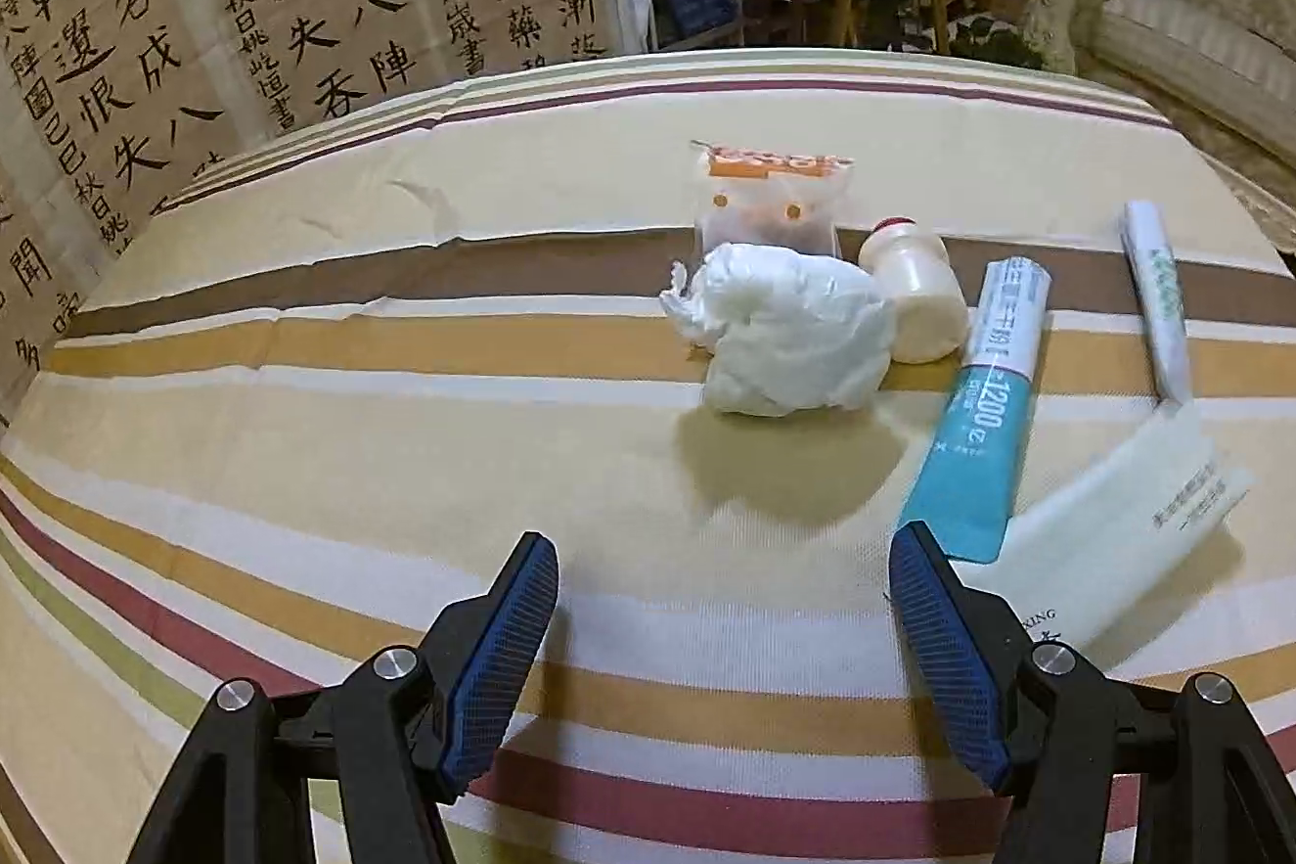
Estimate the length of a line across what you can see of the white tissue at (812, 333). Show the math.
Actual span ≈ 4.8 cm
Endpoints: (673, 323), (892, 340)
Span in pixels = √((892 - 673)² + (340 - 323)²) = 220 px
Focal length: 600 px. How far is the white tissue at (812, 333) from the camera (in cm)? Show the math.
Distance = focal length × actual span / span in pixels = 600 × 4.8 / 220 = 13.1 cm
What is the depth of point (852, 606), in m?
0.115
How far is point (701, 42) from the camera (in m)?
1.233
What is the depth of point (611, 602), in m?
0.120
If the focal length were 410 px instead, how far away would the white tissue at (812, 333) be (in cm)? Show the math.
Distance = focal length × actual span / span in pixels = 410 × 4.8 / 220 = 8.9 cm
